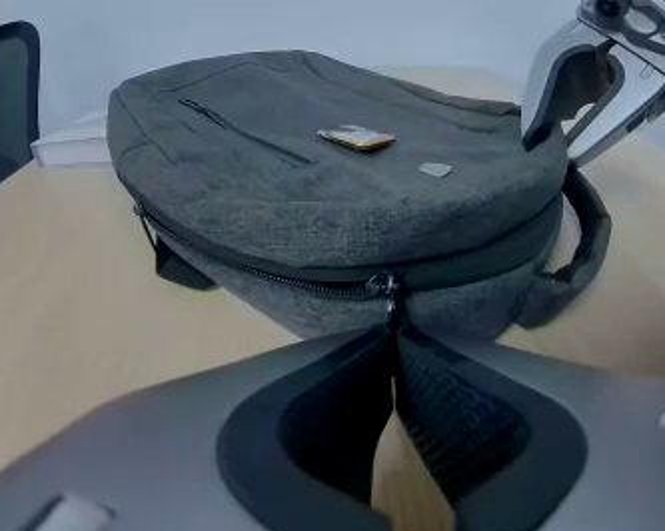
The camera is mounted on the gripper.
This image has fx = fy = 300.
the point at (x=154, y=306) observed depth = 6.8 in
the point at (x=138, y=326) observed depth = 6.4 in
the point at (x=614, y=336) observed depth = 4.9 in
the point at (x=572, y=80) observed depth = 6.2 in
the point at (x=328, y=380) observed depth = 3.2 in
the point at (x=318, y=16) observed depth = 25.4 in
